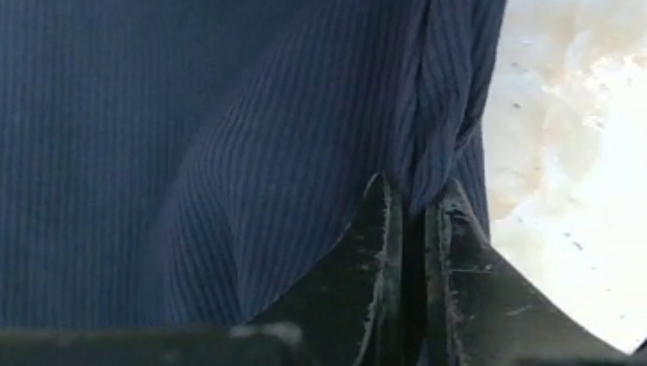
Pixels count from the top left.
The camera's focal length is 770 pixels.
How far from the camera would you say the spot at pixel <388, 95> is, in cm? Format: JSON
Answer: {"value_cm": 16.6}
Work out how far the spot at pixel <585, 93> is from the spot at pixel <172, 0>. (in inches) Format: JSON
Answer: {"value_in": 4.3}
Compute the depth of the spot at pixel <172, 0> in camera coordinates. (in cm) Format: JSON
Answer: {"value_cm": 19.2}
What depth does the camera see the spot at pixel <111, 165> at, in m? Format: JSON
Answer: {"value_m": 0.194}
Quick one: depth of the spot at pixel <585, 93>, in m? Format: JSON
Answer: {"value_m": 0.197}
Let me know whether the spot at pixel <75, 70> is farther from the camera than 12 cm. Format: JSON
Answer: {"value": true}
